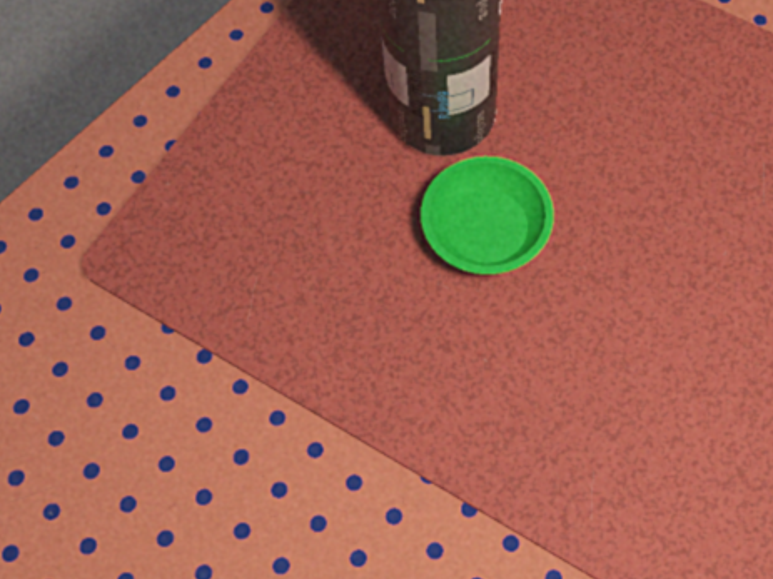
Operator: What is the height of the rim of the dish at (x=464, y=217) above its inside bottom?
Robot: 1.3cm
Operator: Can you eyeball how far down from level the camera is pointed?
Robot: 66°
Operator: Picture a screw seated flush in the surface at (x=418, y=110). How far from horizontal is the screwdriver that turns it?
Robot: 0°
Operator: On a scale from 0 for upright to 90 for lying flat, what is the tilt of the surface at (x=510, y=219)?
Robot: 90°
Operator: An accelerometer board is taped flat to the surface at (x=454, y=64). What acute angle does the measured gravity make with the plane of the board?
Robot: 0°
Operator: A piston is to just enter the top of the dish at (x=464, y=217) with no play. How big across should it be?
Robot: 5.4cm
